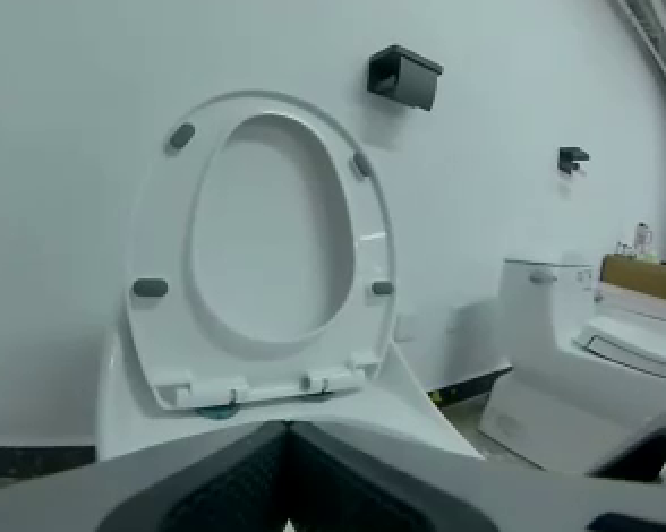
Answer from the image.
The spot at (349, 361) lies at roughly 18.5 inches from the camera.
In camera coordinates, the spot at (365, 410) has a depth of 17.5 inches.
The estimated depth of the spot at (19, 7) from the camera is 15.5 inches.
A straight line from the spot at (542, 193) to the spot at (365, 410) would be 53.9 inches long.
